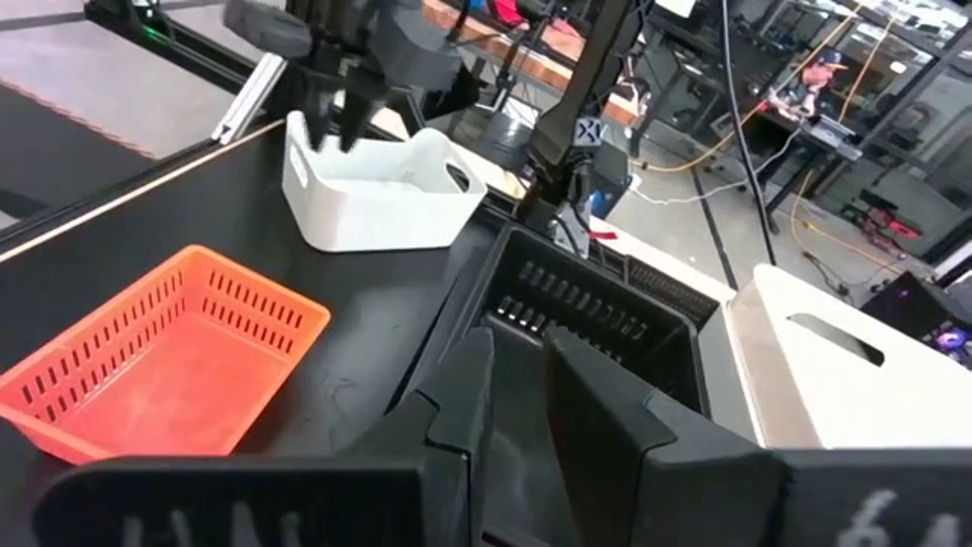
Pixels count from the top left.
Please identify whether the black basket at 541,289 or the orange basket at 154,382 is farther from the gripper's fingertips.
The orange basket.

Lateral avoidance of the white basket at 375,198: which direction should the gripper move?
Right.

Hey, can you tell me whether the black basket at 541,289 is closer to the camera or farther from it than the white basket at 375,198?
Closer.

